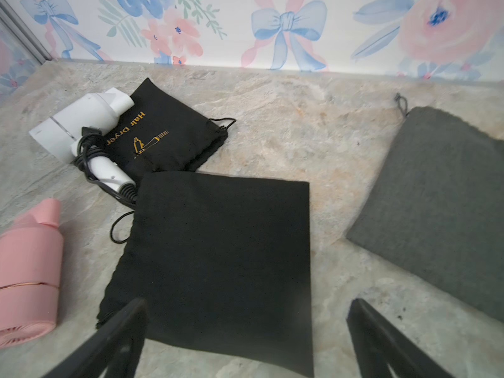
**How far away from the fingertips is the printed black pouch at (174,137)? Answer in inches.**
14.6 inches

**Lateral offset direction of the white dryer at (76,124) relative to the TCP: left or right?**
Left

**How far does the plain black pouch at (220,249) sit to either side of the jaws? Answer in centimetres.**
4.5 centimetres to the left

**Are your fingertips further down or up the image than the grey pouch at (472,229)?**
Down

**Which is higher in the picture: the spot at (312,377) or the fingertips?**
The fingertips

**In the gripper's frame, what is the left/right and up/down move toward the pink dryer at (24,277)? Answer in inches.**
10.8 inches to the left and 4.5 inches down

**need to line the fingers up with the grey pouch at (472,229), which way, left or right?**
Right

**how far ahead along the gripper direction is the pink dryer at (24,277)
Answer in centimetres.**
11.9 centimetres

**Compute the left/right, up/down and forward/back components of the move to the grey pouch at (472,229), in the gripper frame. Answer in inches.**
11.1 inches to the right, 3.0 inches down and 6.3 inches forward

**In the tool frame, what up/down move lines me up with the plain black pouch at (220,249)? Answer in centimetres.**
11.0 centimetres down

